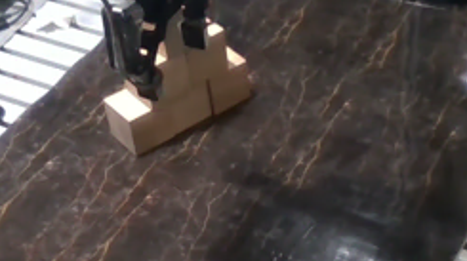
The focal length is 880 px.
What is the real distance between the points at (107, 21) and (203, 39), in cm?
13.9
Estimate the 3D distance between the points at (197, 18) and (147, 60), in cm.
9.4
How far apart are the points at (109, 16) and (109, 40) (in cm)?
2.4
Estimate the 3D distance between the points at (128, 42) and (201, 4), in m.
0.116
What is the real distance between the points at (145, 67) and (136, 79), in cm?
2.1
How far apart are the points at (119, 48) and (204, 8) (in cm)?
12.2
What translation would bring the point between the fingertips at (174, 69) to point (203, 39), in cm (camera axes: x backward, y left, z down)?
-1.3, -2.6, -3.3
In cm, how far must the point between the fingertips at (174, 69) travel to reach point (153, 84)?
5.3
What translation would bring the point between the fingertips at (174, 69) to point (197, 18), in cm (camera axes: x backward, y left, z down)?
0.2, -2.2, -4.9
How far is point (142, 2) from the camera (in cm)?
74.4
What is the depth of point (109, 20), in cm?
73.4
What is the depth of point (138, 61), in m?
0.760
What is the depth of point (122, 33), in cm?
73.6
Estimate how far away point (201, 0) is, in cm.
82.5
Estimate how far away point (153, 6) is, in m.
0.757
